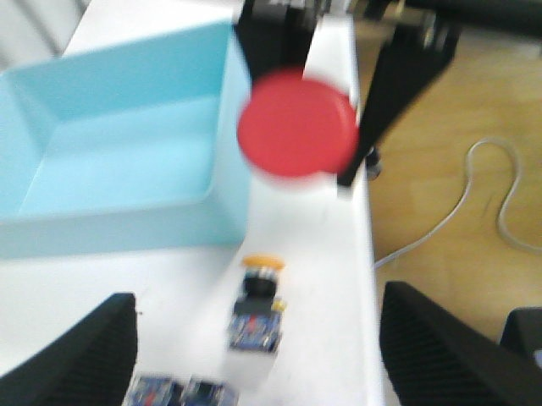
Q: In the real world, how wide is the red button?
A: Measured across, the red button comes to 4.0 cm.
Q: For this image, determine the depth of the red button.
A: As far as I can tell, the red button is 13.9 cm from the camera.
